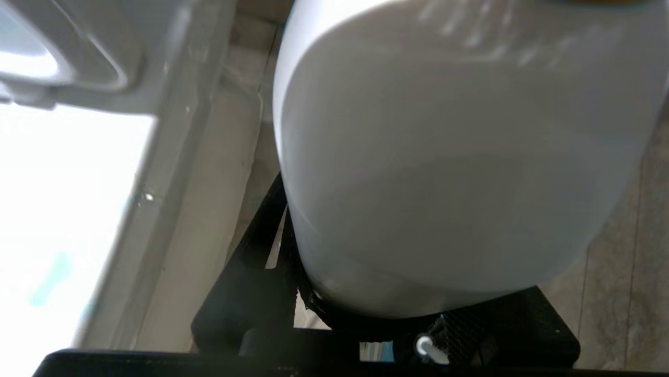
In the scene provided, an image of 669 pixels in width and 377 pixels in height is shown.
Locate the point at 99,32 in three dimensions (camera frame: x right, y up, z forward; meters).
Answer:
(-0.087, 0.058, 0.122)

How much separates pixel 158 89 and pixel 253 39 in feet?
1.732

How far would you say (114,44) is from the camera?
0.132 meters

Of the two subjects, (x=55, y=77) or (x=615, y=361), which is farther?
(x=615, y=361)

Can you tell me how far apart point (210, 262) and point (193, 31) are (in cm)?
41.7

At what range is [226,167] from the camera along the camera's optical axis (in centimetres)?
50.1

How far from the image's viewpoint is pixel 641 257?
0.544 metres

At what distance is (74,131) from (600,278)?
27.34 inches

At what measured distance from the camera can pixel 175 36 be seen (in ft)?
0.551

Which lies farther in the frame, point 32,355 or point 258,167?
point 258,167

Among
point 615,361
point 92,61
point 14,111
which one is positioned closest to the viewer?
point 92,61

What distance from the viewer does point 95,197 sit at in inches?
6.05

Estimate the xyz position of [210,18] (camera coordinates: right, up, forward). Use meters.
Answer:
(-0.074, 0.101, 0.196)

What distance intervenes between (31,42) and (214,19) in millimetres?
109

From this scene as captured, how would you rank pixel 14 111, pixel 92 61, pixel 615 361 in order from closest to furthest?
pixel 92 61 → pixel 14 111 → pixel 615 361

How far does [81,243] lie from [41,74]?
7.3 cm

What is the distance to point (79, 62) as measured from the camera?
0.123m

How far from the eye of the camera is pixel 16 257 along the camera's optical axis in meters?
0.148

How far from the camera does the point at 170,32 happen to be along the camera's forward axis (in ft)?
0.546

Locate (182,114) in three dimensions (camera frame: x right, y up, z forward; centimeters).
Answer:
(-8.5, 4.2, 18.6)

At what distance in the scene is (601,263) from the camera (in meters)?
0.540

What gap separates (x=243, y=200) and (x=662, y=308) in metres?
0.706
